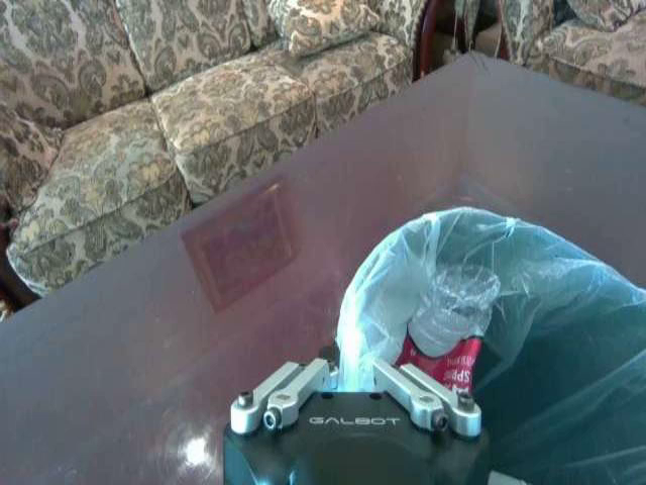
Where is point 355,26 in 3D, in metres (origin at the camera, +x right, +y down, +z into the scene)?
(0.133, -0.724, 1.452)

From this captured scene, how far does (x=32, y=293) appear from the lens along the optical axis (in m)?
1.057

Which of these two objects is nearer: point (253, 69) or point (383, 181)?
point (383, 181)

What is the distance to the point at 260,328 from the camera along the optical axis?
1.952ft

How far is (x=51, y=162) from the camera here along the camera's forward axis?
1.173 meters

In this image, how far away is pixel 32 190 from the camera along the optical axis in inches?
42.18

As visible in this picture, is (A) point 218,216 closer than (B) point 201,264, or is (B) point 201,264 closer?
(B) point 201,264

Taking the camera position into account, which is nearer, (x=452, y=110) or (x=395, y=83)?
(x=452, y=110)

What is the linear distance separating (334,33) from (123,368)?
1267 mm

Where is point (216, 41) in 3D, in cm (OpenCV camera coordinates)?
(-51.7, -71.9, 155.1)

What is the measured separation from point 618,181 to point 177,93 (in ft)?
4.934

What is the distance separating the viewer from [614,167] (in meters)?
0.720

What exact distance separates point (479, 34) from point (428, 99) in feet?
2.606

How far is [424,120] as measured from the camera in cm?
96.3

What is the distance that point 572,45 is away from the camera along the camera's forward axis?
1256 mm

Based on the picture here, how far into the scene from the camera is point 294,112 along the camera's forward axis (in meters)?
1.260

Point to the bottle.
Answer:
[450, 334]

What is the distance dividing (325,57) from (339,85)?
0.536 feet
